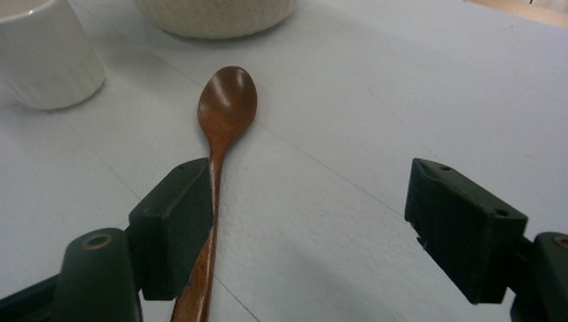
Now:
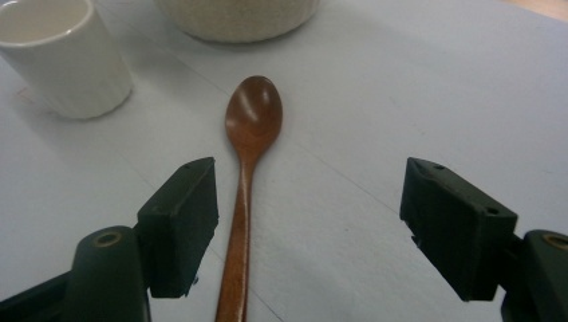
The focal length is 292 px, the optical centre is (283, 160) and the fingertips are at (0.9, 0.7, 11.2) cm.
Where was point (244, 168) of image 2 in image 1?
[214, 154]
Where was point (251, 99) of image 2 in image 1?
[225, 89]
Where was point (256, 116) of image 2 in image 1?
[230, 104]
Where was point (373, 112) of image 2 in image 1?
[351, 101]
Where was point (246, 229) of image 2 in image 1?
[213, 214]
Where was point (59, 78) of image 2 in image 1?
[21, 62]
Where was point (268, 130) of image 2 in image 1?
[242, 119]
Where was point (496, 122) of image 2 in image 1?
[477, 112]
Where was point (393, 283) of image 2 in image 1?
[371, 270]
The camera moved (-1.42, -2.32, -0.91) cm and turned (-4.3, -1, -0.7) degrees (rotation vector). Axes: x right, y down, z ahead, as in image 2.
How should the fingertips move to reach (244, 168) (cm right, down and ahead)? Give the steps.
Match in image 1: (214, 154)
Lens distortion: small
Corrected for the turn = (214, 154) rotated by (4.3, 1, 0.7) degrees = (219, 131)
Disparity in y = 131 − 168 = -37 px
Pixels from centre = 131 − 160 = -29 px
Depth = (focal length × move down − pixels from centre × move ahead) ÷ disparity = (292 × (-2.32) − (-29) × (-0.91)) ÷ (-37) = (-677.44 − 26.39) ÷ (-37) = -703.83 ÷ (-37) = 19.0 cm
Right of the camera = (x − centre x) × depth ÷ focal length = (244 − 283) × 19.0 ÷ 292 = -2.5 cm
Down from the camera = (y − centre y) × depth ÷ focal length = (168 − 160) × 19.0 ÷ 292 = 0.5 cm
From the fingertips = (right, down, depth) − fingertips = (-2.5, 0.5, 19.0) − (0.9, 0.7, 11.2) = (-3.4, -0.2, 7.8) cm
Between the fingers? no
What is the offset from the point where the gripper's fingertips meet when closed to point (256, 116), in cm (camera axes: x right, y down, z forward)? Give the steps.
Match in image 1: (230, 104)
Lens distortion: small
Corrected for the turn = (230, 104) rotated by (4.3, 1, 0.7) degrees = (235, 80)
Disparity in y = 80 − 116 = -36 px
Pixels from centre = 80 − 160 = -80 px
Depth = (focal length × move down − pixels from centre × move ahead) ÷ disparity = (292 × (-2.32) − (-80) × (-0.91)) ÷ (-36) = (-677.44 − 72.8) ÷ (-36) = -750.24 ÷ (-36) = 20.8 cm
Right of the camera = (x − centre x) × depth ÷ focal length = (256 − 283) × 20.8 ÷ 292 = -1.9 cm
Down from the camera = (y − centre y) × depth ÷ focal length = (116 − 160) × 20.8 ÷ 292 = -3.1 cm
From the fingertips = (right, down, depth) − fingertips = (-1.9, -3.1, 20.8) − (0.9, 0.7, 11.2) = (-2.8, -3.8, 9.6) cm
Between the fingers? no
